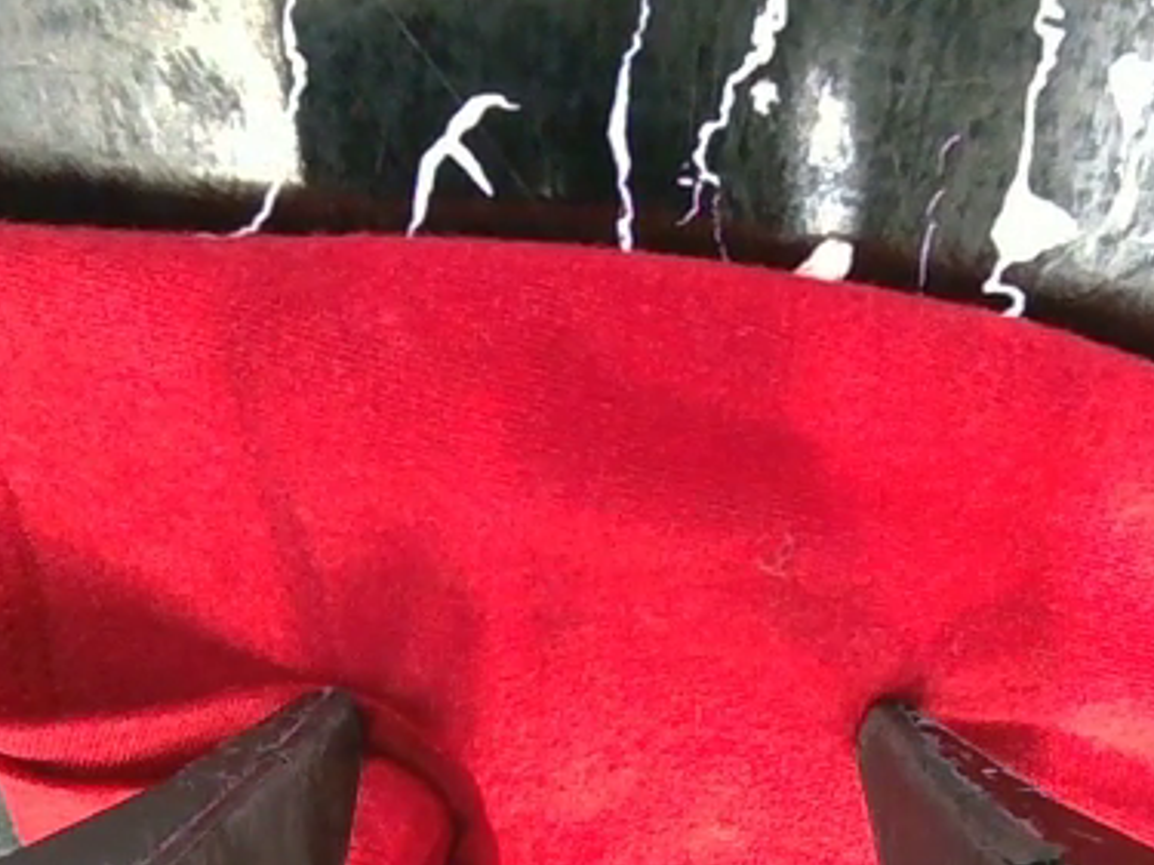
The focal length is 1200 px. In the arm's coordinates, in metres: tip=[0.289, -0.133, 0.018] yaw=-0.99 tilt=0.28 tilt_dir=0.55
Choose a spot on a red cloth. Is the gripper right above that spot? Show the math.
Red cloth: pixel (617, 518)
Going straight down, the gripper lands at: (611, 730)
Error right in the picture ≈ 0.001 m
Error up in the picture ≈ 0.034 m
Picture right, in the arm's axes = (cos(yaw), sin(yaw)) = (cos(-0.99), sin(-0.99)) = (0.549, -0.836)
Picture up, in the arm's axes = (-sin(yaw), cos(yaw)) = (0.836, 0.549)
Move = error right · picture right + error up · picture up = 0.001 · (0.549, -0.836) + 0.034 · (0.836, 0.549) = (0.029, 0.018) m
Target = tip + move = (0.289, -0.133) + (0.029, 0.018) = (0.318, -0.115) m
Length of the move = √(0.029² + 0.018²) = 0.034 m
Lined up (within 0.02 m)? 0.034 ≥ 0.02, so no
